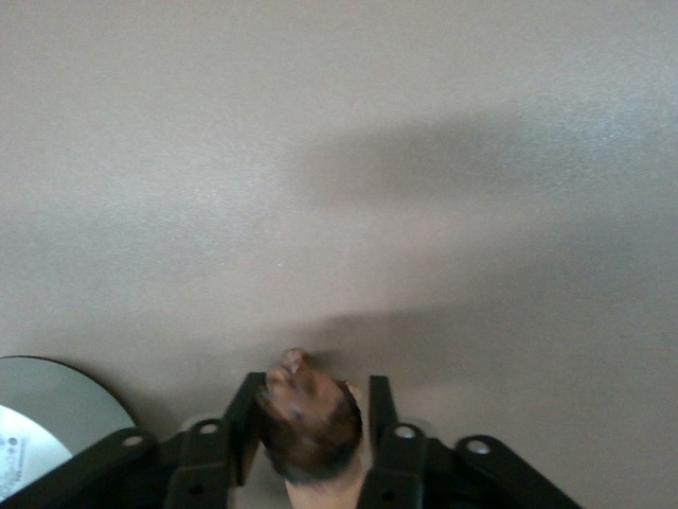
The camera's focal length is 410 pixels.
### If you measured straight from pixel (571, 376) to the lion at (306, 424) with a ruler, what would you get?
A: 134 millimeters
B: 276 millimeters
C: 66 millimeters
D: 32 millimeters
A

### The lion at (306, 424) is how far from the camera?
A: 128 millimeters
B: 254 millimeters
A

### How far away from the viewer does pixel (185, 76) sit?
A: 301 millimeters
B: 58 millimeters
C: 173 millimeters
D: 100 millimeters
C

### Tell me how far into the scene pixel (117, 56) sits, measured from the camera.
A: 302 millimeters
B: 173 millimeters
B

